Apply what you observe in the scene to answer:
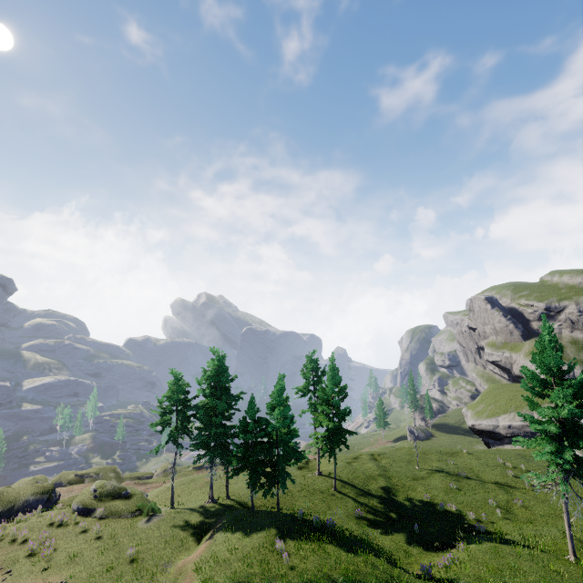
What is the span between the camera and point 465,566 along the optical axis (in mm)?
17047

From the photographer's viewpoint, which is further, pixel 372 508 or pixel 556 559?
pixel 372 508

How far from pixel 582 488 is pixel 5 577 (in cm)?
4848

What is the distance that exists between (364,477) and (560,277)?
7041 cm

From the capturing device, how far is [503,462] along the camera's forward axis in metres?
34.7

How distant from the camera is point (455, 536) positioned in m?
22.5

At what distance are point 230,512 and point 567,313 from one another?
71.4 metres

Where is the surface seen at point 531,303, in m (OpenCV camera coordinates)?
(53.16, 2.72, 64.56)

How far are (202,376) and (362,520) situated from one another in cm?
1877

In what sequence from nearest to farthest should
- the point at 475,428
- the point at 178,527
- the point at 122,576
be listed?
1. the point at 122,576
2. the point at 178,527
3. the point at 475,428

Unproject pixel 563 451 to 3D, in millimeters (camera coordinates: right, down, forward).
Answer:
(17563, 10326, 18828)

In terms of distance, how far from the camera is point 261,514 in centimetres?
2228

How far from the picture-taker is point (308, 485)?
30.3m

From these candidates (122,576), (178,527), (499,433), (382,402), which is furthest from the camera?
(382,402)

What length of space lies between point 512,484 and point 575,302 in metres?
47.9

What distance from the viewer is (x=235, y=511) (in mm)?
24188

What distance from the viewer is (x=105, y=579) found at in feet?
58.2

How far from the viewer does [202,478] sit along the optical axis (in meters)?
34.9

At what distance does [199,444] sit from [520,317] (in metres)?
73.5

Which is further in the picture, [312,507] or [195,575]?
[312,507]

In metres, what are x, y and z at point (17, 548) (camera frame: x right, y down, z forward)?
(-20.01, 18.81, 21.31)

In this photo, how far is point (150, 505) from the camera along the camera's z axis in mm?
24844

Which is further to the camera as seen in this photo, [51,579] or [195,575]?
[51,579]
